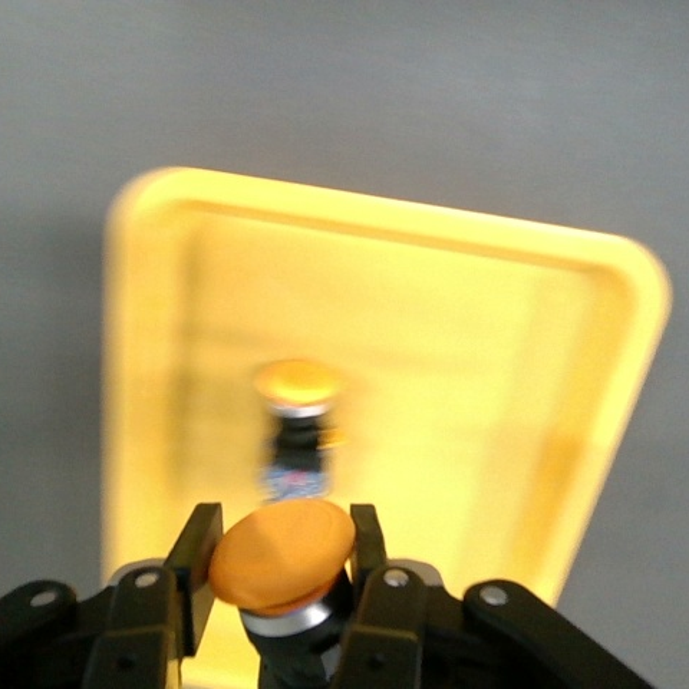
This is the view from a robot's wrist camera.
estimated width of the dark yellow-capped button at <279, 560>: 4 cm.
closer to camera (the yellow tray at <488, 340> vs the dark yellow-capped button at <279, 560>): The dark yellow-capped button.
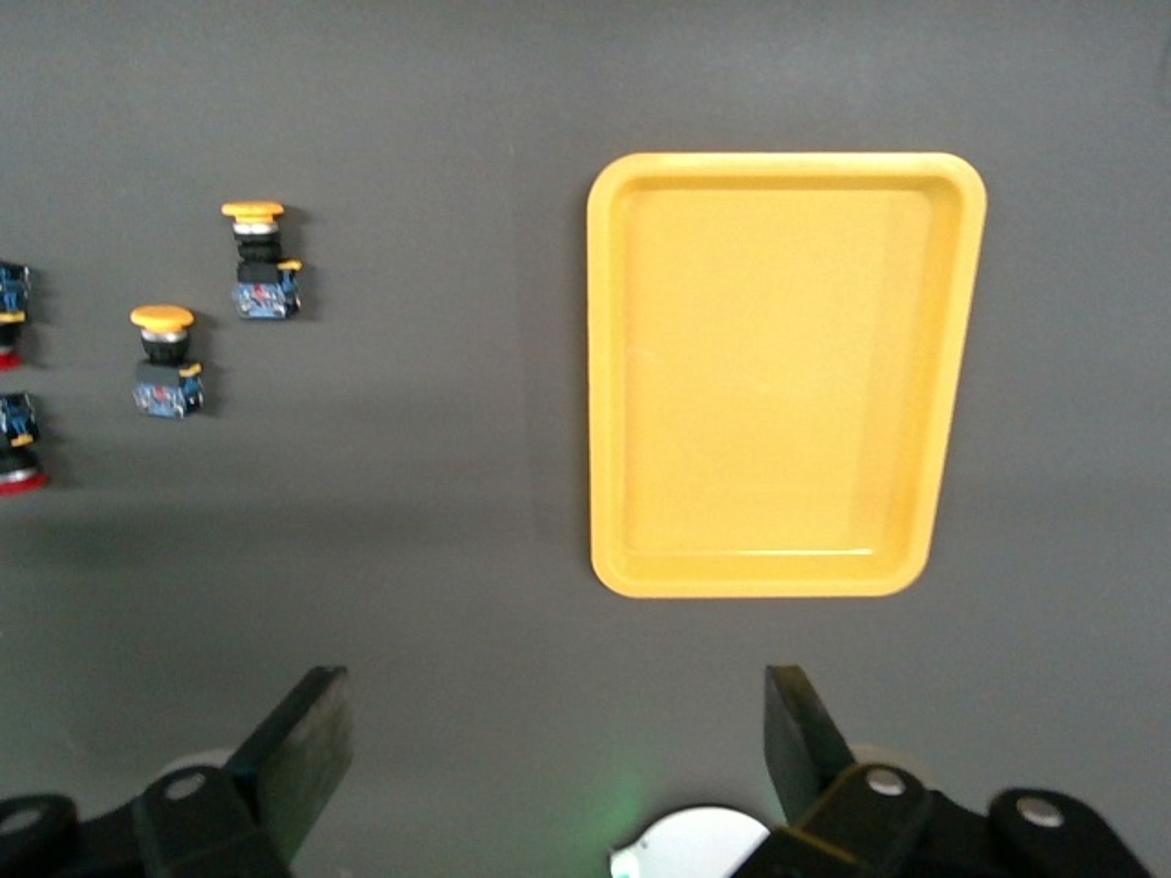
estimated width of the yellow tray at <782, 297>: 26 cm.
